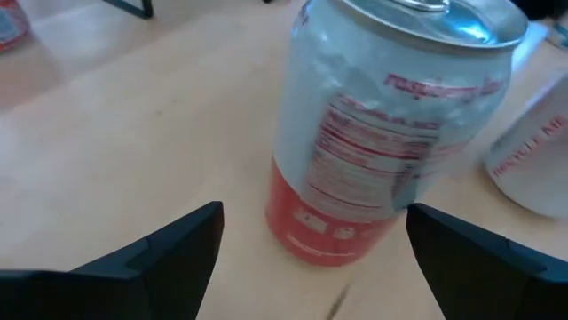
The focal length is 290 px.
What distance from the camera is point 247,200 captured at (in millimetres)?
170

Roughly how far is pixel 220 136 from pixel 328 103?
0.129 m

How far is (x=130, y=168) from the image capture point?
172 mm

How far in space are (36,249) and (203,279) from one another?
106 millimetres

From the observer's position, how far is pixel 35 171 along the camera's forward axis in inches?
6.39

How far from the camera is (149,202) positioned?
160mm

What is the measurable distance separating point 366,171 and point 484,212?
146 mm

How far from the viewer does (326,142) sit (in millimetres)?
90

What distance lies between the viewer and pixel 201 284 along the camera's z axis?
8.7 centimetres

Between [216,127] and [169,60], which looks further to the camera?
[169,60]

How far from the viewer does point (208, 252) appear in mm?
91

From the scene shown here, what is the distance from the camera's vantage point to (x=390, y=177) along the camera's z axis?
92 millimetres

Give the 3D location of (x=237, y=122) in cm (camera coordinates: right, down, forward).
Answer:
(-3.6, -3.0, 20.8)

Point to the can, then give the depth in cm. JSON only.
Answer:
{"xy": [381, 133], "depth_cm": 8.0}

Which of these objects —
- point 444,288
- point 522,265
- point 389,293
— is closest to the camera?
point 522,265

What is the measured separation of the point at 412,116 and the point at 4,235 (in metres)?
0.188

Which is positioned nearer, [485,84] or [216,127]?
[485,84]

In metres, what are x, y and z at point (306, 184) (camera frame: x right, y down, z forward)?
(0.007, 0.008, 0.107)
